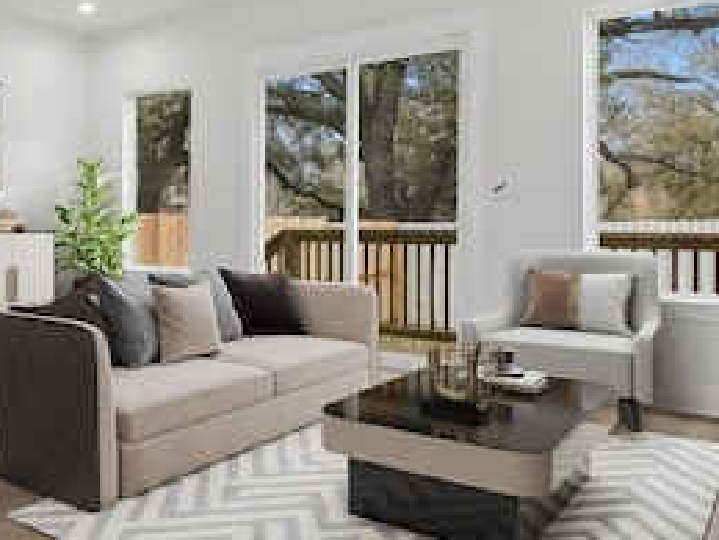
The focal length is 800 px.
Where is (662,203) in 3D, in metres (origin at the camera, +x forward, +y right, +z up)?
(4.95, 1.60, 0.39)

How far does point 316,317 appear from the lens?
4.47m

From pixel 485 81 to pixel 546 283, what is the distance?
135cm

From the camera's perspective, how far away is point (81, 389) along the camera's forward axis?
2.71 m

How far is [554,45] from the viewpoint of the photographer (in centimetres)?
500

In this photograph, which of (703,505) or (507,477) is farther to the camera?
(703,505)

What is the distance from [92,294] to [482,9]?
124 inches

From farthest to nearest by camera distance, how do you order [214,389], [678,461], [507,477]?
[678,461], [214,389], [507,477]

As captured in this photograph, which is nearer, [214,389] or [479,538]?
[479,538]

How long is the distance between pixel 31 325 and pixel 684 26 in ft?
12.7

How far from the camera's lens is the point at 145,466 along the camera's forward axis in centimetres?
292

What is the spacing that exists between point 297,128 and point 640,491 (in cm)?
361

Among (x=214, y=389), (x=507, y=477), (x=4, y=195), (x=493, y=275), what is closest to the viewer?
(x=507, y=477)

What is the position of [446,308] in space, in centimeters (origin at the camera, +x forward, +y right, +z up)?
(566, 52, -25)

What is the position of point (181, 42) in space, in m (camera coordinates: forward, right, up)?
(6.48, -1.51, 1.91)

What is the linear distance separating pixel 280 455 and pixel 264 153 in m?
3.26

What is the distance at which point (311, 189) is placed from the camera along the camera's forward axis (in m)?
6.10

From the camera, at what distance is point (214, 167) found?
20.9 ft

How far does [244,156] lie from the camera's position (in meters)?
6.21

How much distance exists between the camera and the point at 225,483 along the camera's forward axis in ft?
10.3

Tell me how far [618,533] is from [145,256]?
16.0ft

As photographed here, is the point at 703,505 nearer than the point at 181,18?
Yes

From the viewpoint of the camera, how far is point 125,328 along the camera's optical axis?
10.8 feet
